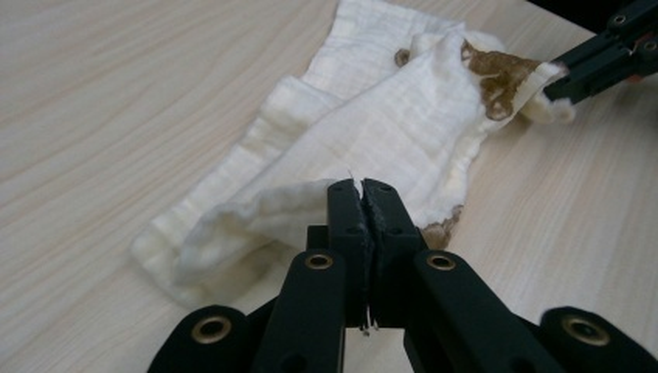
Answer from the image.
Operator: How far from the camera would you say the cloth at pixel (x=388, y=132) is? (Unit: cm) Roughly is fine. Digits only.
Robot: 17
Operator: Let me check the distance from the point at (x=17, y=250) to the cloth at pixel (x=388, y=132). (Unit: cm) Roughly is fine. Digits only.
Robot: 18
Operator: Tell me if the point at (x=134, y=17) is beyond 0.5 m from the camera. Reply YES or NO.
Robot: NO
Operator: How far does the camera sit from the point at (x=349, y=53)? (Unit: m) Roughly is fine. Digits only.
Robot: 0.24
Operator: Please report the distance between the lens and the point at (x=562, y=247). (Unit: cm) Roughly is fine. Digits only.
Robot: 18
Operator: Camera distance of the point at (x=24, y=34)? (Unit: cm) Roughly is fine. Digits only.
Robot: 22
